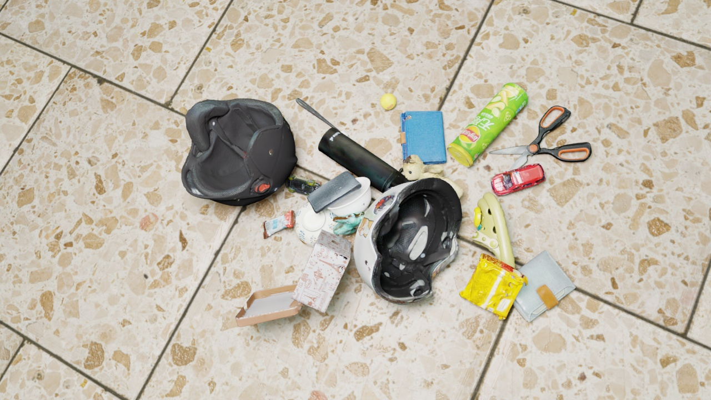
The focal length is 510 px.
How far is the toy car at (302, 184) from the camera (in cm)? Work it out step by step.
Endpoints: (287, 180), (319, 186)
Actual size ≈ 8.1 cm
Size in pixels = √((319 - 287)² + (186 - 180)²) = 33 px
Depth = focal length · actual size / size in pixels = 510 · 8.1 / 33 = 125.2 cm
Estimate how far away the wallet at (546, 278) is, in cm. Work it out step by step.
Endpoints: (513, 305), (561, 268)
Actual size ≈ 13.0 cm
Size in pixels = √((561 - 513)² + (305 - 268)²) = 61 px
Depth = focal length · actual size / size in pixels = 510 · 13.0 / 61 = 108.7 cm
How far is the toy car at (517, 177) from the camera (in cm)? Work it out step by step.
Endpoints: (491, 187), (544, 170)
Actual size ≈ 12.5 cm
Size in pixels = √((544 - 491)² + (187 - 170)²) = 56 px
Depth = focal length · actual size / size in pixels = 510 · 12.5 / 56 = 113.8 cm
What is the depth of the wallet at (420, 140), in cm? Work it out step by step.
Endpoints: (426, 111), (426, 164)
Actual size ≈ 12.8 cm
Size in pixels = 164 - 111 = 53 px
Depth = focal length · actual size / size in pixels = 510 · 12.8 / 53 = 123.2 cm
